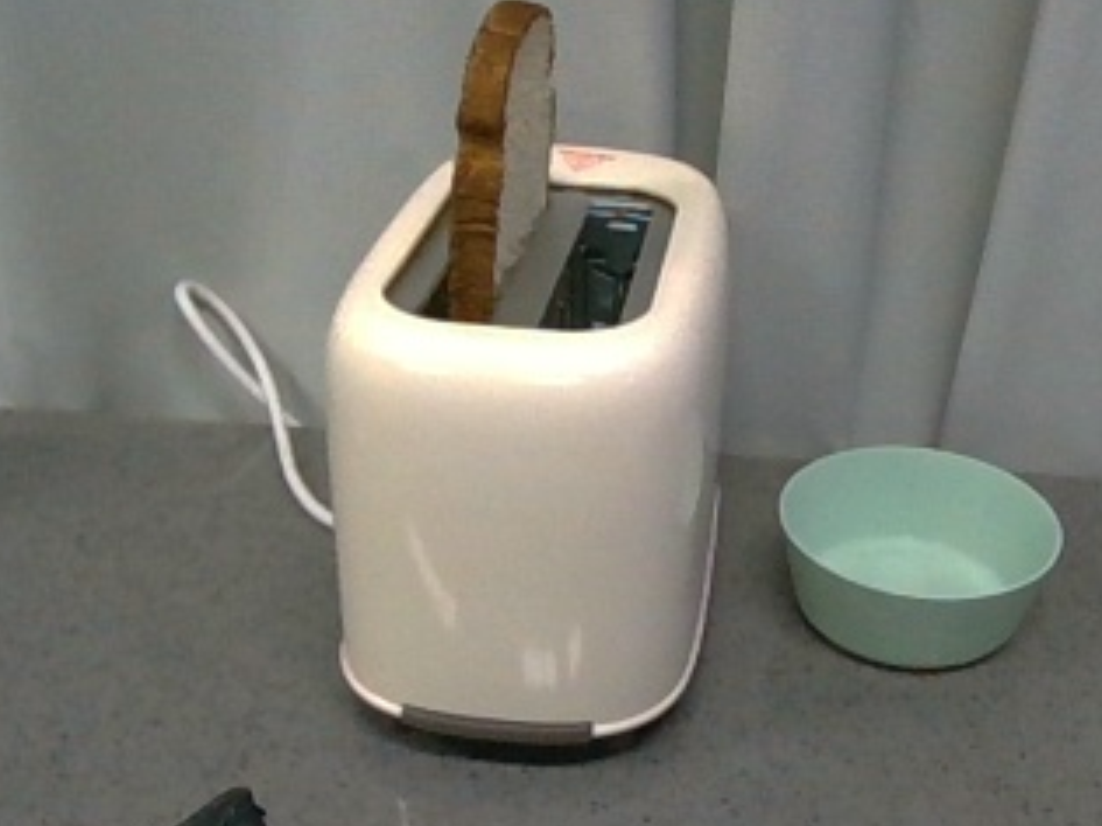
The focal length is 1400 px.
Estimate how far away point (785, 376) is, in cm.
69.6
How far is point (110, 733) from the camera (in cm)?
51.7
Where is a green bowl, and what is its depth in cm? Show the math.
Location: (921, 551)
Edges: (788, 556), (1058, 556)
Size in pixels = 1058 - 788 = 270 px
Actual size: about 11.4 cm
Distance from the camera = focal length * actual size / size in pixels = 1400 * 11.4 / 270 = 59.1 cm
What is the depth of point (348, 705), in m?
0.538
